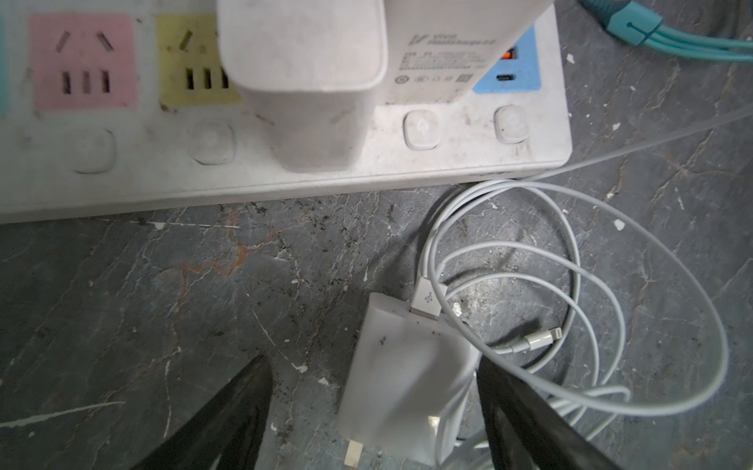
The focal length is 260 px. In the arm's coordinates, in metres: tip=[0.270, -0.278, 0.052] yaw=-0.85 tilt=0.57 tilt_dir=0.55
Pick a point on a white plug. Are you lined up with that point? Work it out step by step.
White plug: pixel (403, 382)
Going straight down, the gripper lands at: (370, 359)
Offset right in the picture ~ 0.013 m
Offset up in the picture ~ -0.009 m
Picture right, in the arm's axes = (cos(yaw), sin(yaw)) = (cos(-0.85), sin(-0.85)) = (0.660, -0.751)
Picture up, in the arm's axes = (-sin(yaw), cos(yaw)) = (0.751, 0.660)
Move = offset right * picture right + offset up * picture up = 0.013 * (0.660, -0.751) + (-0.009) * (0.751, 0.660) = (0.002, -0.016) m
New position = tip + move = (0.270, -0.278) + (0.002, -0.016) = (0.272, -0.294) m
Distance to move = sqrt(0.002**2 + (-0.016)**2) = 0.016 m
Lined up (within 0.02 m)? 0.016 < 0.02, so yes
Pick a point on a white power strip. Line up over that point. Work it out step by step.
White power strip: pixel (448, 163)
Going straight down, the gripper lands at: (370, 359)
Offset right in the picture ~ 0.033 m
Offset up in the picture ~ 0.077 m
Picture right, in the arm's axes = (cos(yaw), sin(yaw)) = (cos(-0.85), sin(-0.85)) = (0.660, -0.751)
Picture up, in the arm's axes = (-sin(yaw), cos(yaw)) = (0.751, 0.660)
Move = offset right * picture right + offset up * picture up = 0.033 * (0.660, -0.751) + 0.077 * (0.751, 0.660) = (0.080, 0.026) m
New position = tip + move = (0.270, -0.278) + (0.080, 0.026) = (0.350, -0.252) m
Distance to move = sqrt(0.080**2 + 0.026**2) = 0.084 m
Lined up already (within 0.02 m)? 0.084 >= 0.02, so no
